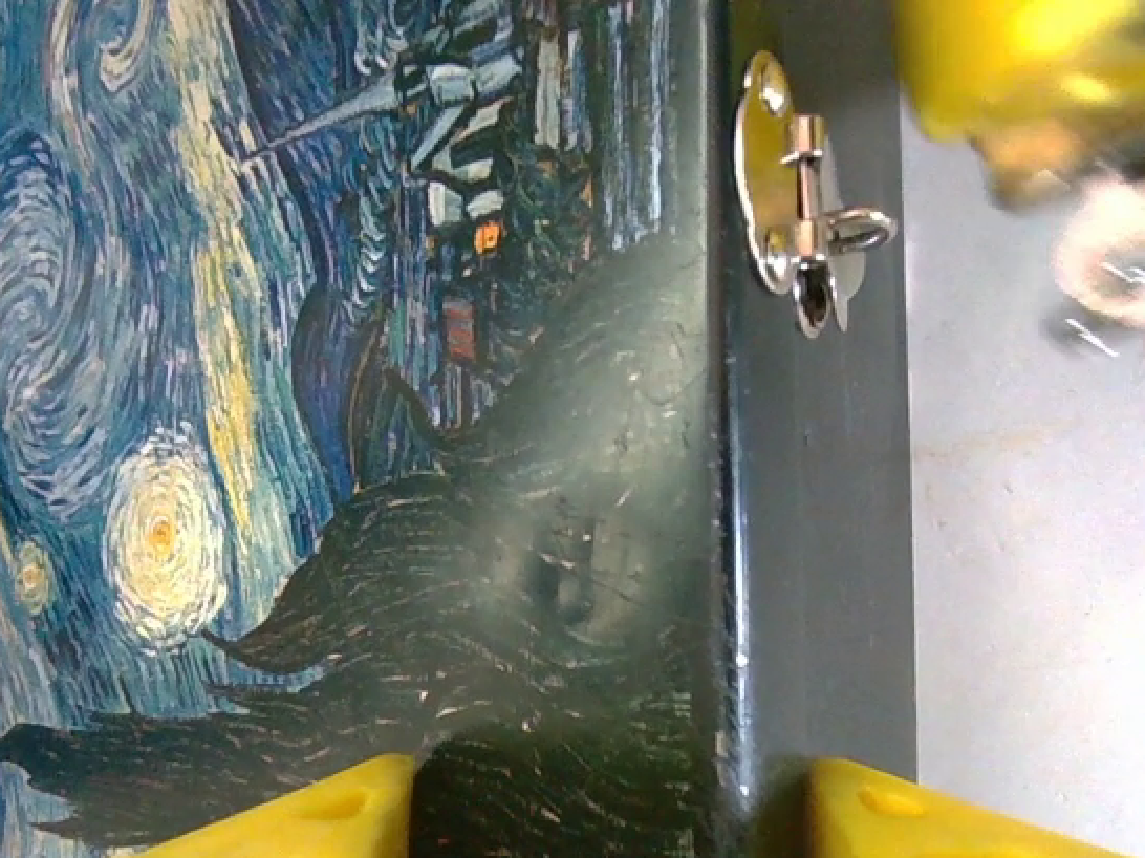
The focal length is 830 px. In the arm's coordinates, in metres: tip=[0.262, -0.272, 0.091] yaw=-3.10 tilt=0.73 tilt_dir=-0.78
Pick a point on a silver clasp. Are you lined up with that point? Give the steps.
Silver clasp: pixel (795, 200)
Going straight down, the gripper lands at: (618, 805)
Offset right in the image ≈ 0.024 m
Offset up in the image ≈ 0.063 m
Image right, in the arm's axes = (cos(yaw), sin(yaw)) = (cos(-3.10), sin(-3.10)) = (-0.999, -0.042)
Image up, in the arm's axes = (-sin(yaw), cos(yaw)) = (0.042, -0.999)
Move = offset right · image right + offset up · image up = 0.024 · (-0.999, -0.042) + 0.063 · (0.042, -0.999) = (-0.021, -0.064) m
New position = tip + move = (0.262, -0.272) + (-0.021, -0.064) = (0.241, -0.336) m
Distance to move = √((-0.021)² + (-0.064)²) = 0.067 m
Lined up (within 0.02 m)? 0.067 ≥ 0.02, so no
